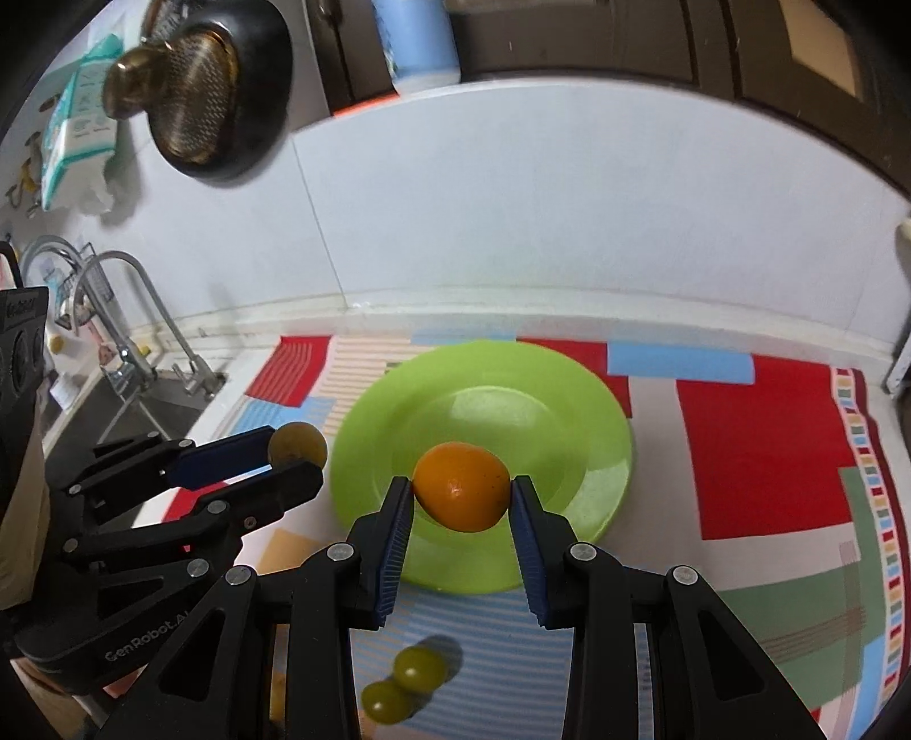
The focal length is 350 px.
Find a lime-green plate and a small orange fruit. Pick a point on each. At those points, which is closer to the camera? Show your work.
Lime-green plate: pixel (523, 402), depth ≈ 27.8 cm
Small orange fruit: pixel (460, 481), depth ≈ 11.3 cm
Compare the depths: 11.3 < 27.8
Closer to the camera: small orange fruit
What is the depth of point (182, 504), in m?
0.243
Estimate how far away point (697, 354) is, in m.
0.274
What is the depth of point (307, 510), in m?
0.242
